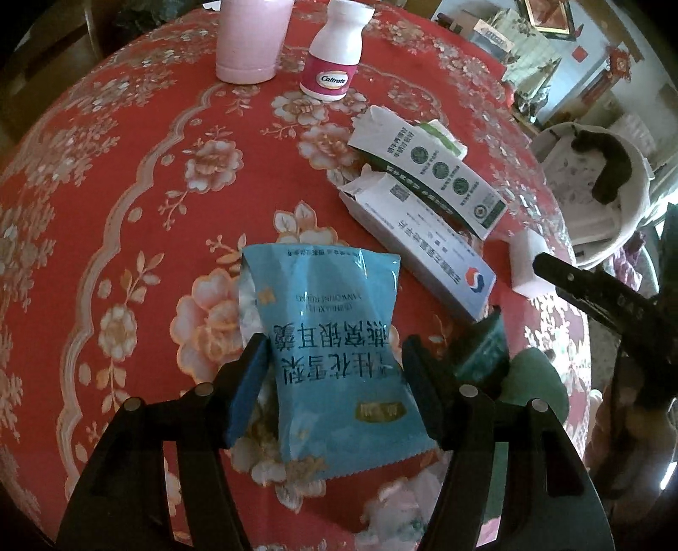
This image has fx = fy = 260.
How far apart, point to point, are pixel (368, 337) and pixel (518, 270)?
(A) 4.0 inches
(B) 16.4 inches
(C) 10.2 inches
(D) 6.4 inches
D
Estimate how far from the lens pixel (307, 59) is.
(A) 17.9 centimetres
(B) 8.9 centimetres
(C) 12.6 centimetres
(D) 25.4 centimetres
A
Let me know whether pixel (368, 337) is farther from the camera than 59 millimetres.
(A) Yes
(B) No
A
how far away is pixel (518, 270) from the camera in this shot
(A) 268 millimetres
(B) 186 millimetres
B
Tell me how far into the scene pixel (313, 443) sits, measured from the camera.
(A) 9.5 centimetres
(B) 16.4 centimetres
A
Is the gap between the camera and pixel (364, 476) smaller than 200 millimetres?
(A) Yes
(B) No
A
